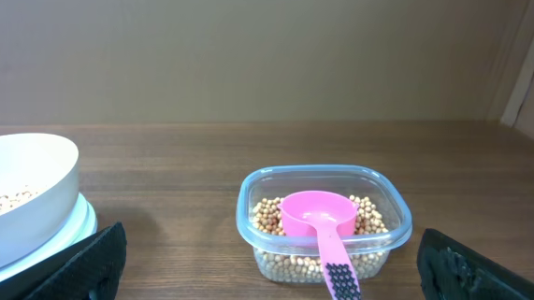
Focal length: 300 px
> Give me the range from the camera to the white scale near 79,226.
12 inches
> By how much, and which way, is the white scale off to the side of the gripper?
8 inches left
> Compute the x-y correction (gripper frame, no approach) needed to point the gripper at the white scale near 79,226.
8 inches left, 6 inches down
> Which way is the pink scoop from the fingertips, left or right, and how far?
2 inches right
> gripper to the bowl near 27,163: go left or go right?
left
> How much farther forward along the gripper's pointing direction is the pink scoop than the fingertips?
7 inches
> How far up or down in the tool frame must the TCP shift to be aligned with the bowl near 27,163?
4 inches down
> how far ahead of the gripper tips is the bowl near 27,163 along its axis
9 inches
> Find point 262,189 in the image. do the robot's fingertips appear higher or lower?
lower
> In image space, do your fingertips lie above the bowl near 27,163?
no
